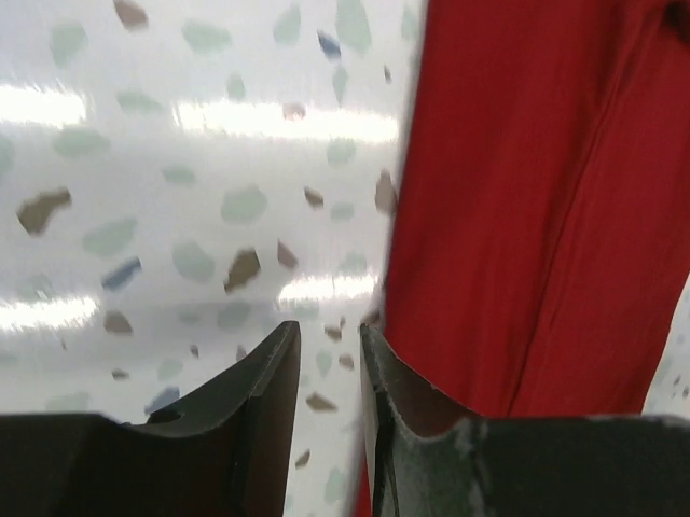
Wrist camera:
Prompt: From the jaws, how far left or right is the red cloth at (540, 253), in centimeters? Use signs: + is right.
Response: 11.4

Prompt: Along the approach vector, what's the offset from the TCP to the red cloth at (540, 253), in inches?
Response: 3.1

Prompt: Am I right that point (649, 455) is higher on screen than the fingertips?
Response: no

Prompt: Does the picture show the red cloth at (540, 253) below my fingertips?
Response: no

